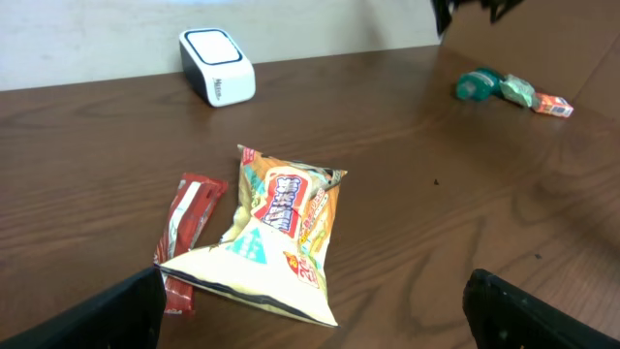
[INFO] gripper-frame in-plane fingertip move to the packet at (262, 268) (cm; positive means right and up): -3.6, -9.1
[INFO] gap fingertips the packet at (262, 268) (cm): 14.5
